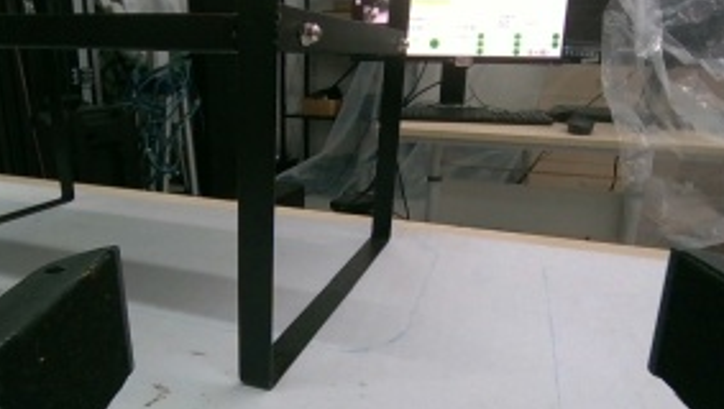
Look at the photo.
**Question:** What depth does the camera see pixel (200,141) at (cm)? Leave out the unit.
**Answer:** 219.5

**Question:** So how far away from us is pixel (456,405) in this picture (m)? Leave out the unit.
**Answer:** 0.220

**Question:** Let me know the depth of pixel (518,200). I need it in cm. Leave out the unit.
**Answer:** 171.0

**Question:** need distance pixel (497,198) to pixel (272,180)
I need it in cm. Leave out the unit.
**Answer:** 158.4

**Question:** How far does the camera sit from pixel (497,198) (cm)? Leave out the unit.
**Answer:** 172.2

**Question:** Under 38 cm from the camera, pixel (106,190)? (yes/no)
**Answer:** No.

